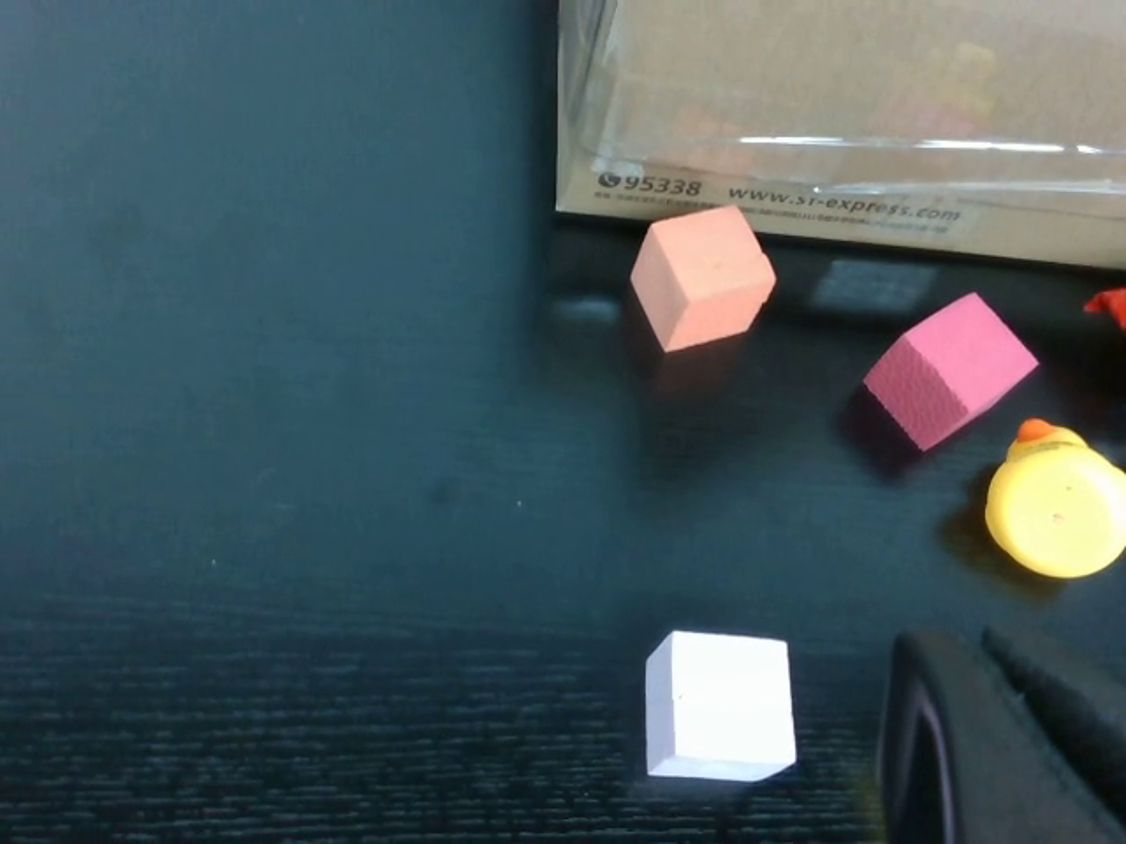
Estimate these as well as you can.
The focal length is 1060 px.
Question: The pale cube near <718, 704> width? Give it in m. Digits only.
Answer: 0.045

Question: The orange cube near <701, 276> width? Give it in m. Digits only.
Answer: 0.052

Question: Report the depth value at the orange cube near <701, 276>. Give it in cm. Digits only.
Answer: 37.5

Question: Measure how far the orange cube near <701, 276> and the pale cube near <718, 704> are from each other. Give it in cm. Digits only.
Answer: 15.1

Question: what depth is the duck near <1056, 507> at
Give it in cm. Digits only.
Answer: 35.9

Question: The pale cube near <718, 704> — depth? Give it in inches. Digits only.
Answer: 12.0

